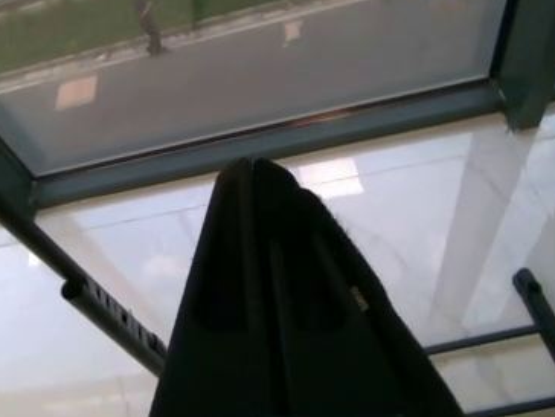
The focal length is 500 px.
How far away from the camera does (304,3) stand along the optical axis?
1.140 m

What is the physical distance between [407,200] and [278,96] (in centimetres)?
43.6

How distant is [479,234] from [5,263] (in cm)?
128.0

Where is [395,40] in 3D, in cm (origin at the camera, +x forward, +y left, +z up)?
(127.9, -29.1, 42.1)

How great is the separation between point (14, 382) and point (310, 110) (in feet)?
3.506

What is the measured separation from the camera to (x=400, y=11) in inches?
47.55

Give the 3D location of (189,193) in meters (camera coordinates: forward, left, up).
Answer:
(1.410, 0.254, 0.043)

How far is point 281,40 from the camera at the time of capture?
1214 millimetres

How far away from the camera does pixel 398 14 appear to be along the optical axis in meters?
1.215

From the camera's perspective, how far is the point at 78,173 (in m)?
1.446

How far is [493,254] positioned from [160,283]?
0.806m

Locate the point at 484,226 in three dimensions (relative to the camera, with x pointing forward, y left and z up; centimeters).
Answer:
(126.8, -48.7, -4.2)

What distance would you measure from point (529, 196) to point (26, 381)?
1325 millimetres

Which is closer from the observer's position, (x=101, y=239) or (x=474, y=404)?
(x=474, y=404)

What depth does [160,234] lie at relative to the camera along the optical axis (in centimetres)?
135.3

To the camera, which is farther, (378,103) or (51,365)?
(378,103)

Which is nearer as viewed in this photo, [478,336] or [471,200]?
[478,336]

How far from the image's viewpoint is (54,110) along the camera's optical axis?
49.89 inches

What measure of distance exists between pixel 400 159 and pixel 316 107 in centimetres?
26.9

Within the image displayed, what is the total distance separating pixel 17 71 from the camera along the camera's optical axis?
1.142 m

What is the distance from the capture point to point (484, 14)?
1.265 meters
